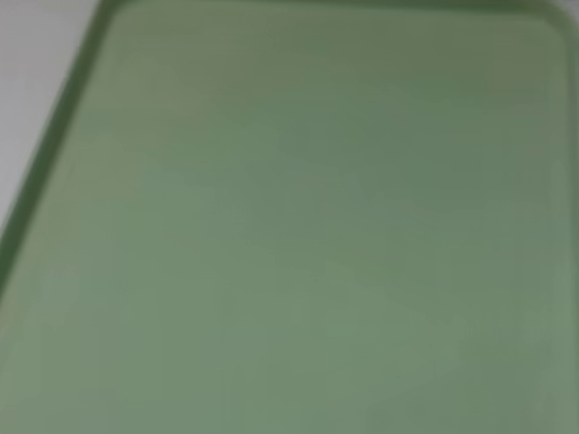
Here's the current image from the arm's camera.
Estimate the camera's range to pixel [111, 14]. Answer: about 67.7 cm
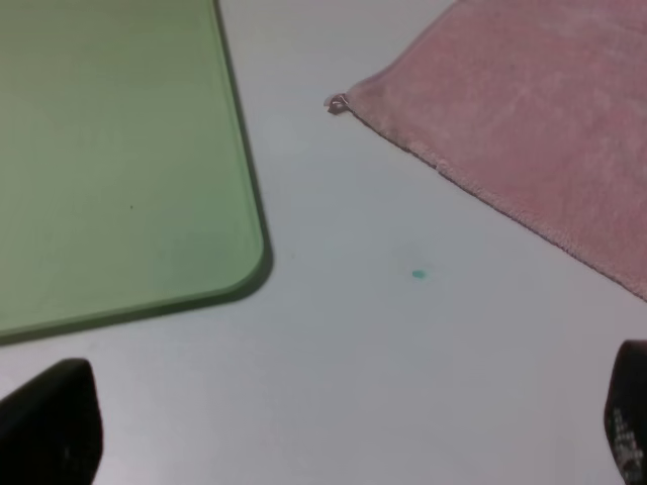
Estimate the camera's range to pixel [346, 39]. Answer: about 53.9 cm
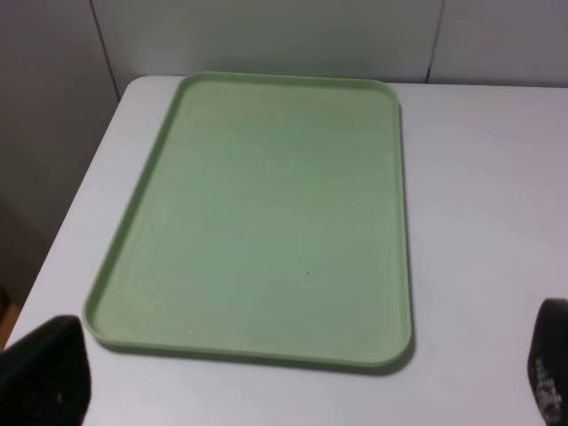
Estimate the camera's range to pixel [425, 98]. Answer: about 65.9 cm
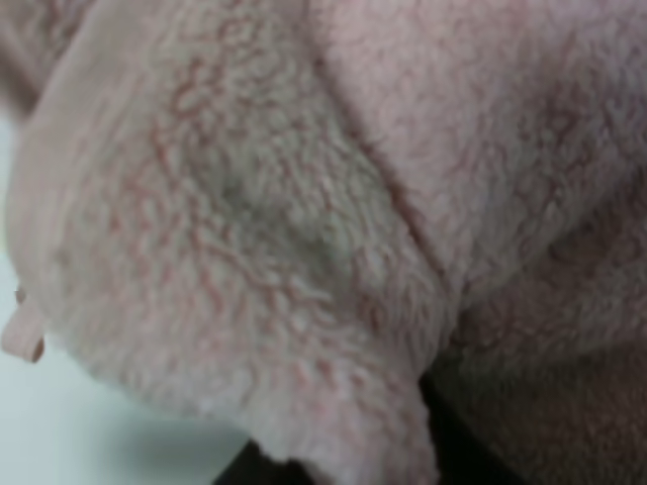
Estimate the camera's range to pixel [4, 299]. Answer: about 13.6 cm
